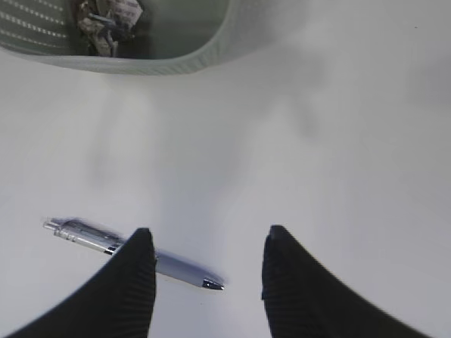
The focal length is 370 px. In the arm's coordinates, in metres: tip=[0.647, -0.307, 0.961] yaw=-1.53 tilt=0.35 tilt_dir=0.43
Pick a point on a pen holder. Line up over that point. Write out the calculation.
Pen holder: pixel (186, 26)
Where the gripper would land: (232, 168)
Error right in the image ≈ -0.037 m
Error up in the image ≈ 0.109 m
Image right, in the arm's axes = (cos(yaw), sin(yaw)) = (cos(-1.53), sin(-1.53)) = (0.041, -0.999)
Image up, in the arm's axes = (-sin(yaw), cos(yaw)) = (0.999, 0.041)
Move = error right · image right + error up · image up = -0.037 · (0.041, -0.999) + 0.109 · (0.999, 0.041) = (0.107, 0.041) m
Target = tip + move = (0.647, -0.307) + (0.107, 0.041) = (0.754, -0.266) m
Length of the move = √(0.107² + 0.041²) = 0.115 m
Lined up to begin with (within 0.02 m)? 0.115 ≥ 0.02, so no
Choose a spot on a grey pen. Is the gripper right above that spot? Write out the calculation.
Grey pen: pixel (73, 230)
Where the gripper would land: (232, 168)
Error right in the image ≈ -0.125 m
Error up in the image ≈ -0.049 m
Image right, in the arm's axes = (cos(yaw), sin(yaw)) = (cos(-1.53), sin(-1.53)) = (0.041, -0.999)
Image up, in the arm's axes = (-sin(yaw), cos(yaw)) = (0.999, 0.041)
Move = error right · image right + error up · image up = -0.125 · (0.041, -0.999) + (-0.049) · (0.999, 0.041) = (-0.054, 0.123) m
Target = tip + move = (0.647, -0.307) + (-0.054, 0.123) = (0.593, -0.184) m
Length of the move = √((-0.054)² + 0.123²) = 0.134 m
Lined up (within 0.02 m)? 0.134 ≥ 0.02, so no
